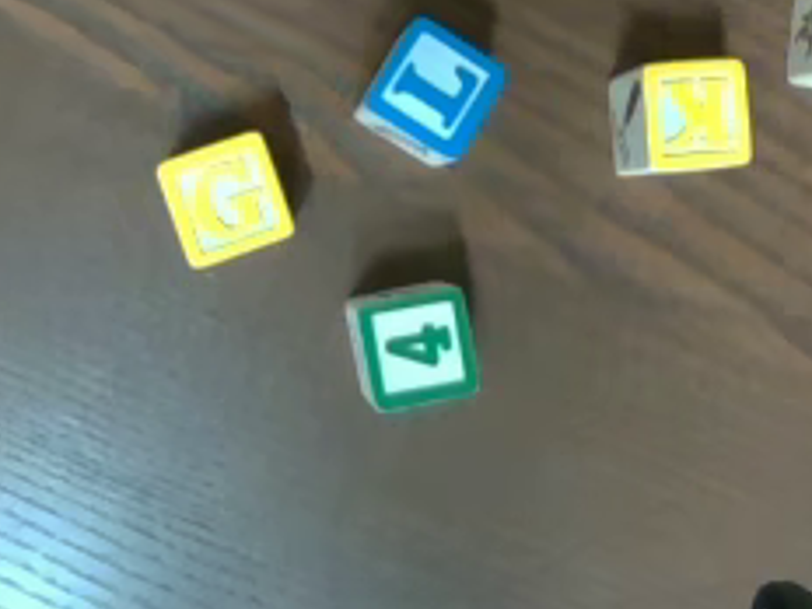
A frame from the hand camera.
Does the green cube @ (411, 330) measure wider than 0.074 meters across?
no
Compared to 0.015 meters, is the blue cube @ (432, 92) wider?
yes
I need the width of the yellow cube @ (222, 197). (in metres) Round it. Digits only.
0.03
